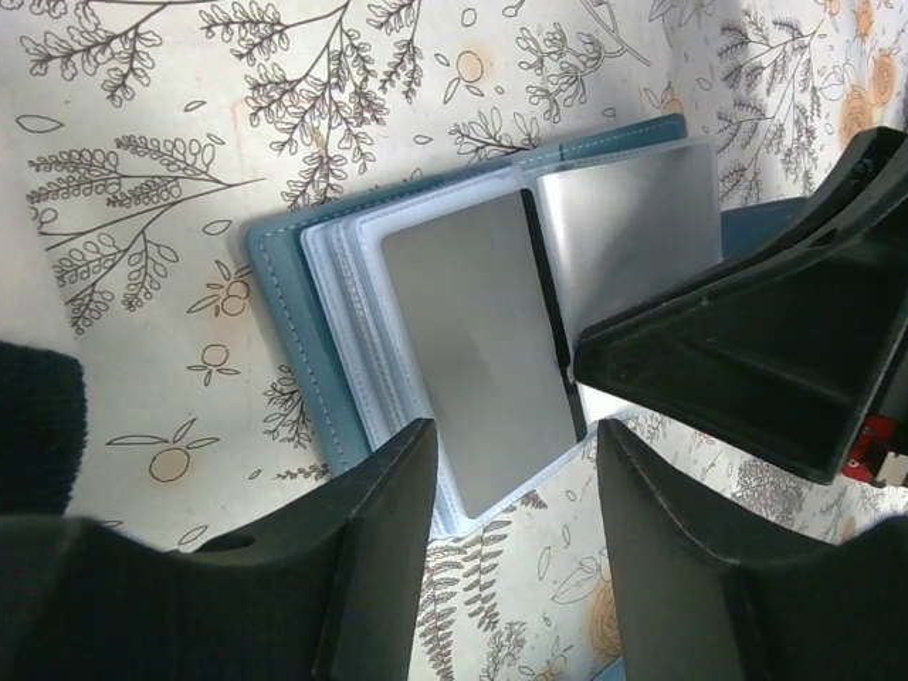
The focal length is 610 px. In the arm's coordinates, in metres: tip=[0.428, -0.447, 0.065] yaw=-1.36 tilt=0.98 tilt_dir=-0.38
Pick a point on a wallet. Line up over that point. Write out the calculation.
Wallet: pixel (439, 280)
Going straight down, the gripper lands at: (456, 405)
Gap right in the picture: about -0.006 m
Gap up in the picture: about 0.035 m
Picture right, in the arm's axes = (cos(yaw), sin(yaw)) = (cos(-1.36), sin(-1.36)) = (0.209, -0.978)
Picture up, in the arm's axes = (-sin(yaw), cos(yaw)) = (0.978, 0.209)
Move = gap right * picture right + gap up * picture up = -0.006 * (0.209, -0.978) + 0.035 * (0.978, 0.209) = (0.033, 0.013) m
New position = tip + move = (0.428, -0.447) + (0.033, 0.013) = (0.461, -0.434) m
Distance to move = sqrt(0.033^2 + 0.013^2) = 0.035 m
Lined up already (within 0.02 m)? 0.035 >= 0.02, so no
